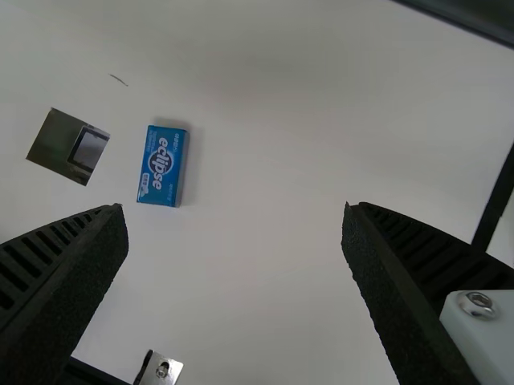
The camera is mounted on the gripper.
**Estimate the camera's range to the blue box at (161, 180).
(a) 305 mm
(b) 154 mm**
a

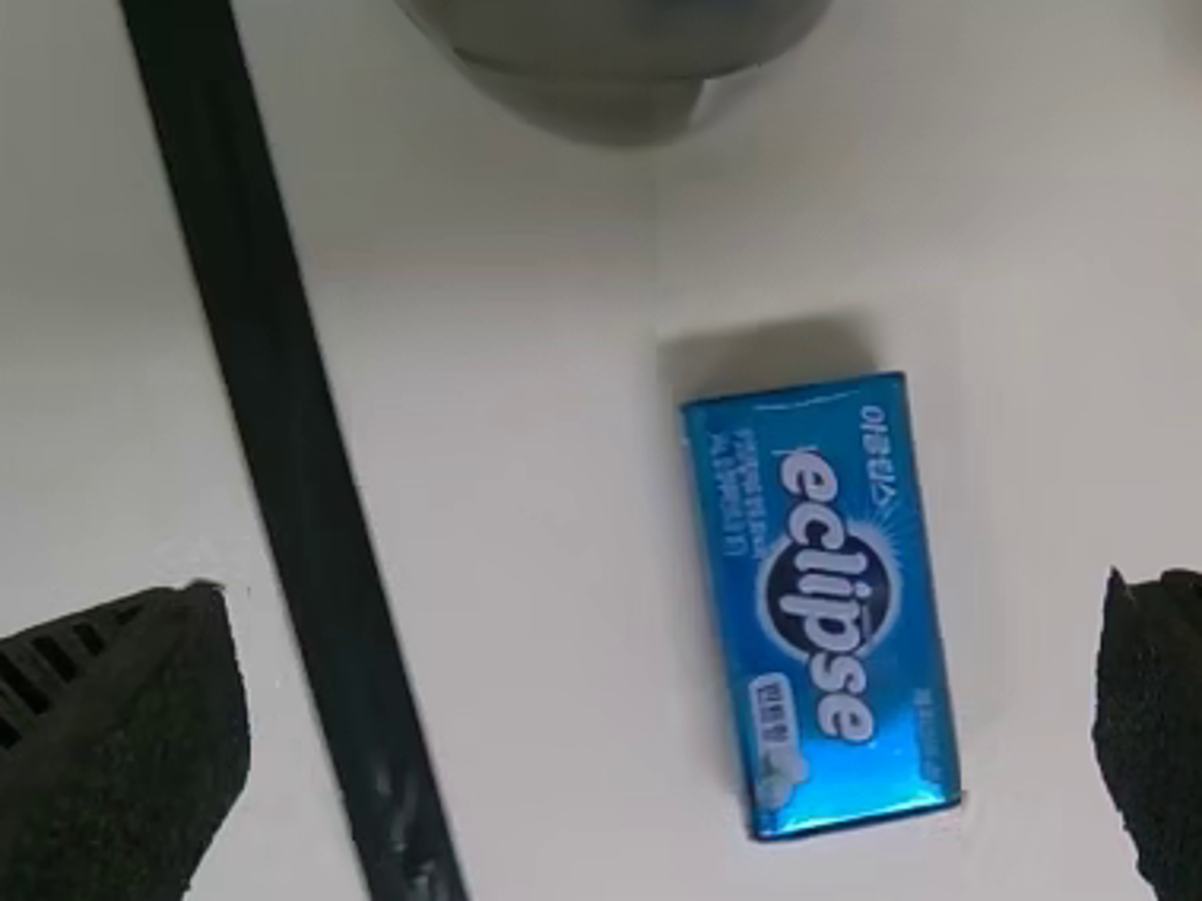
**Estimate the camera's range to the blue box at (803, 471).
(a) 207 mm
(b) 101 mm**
a

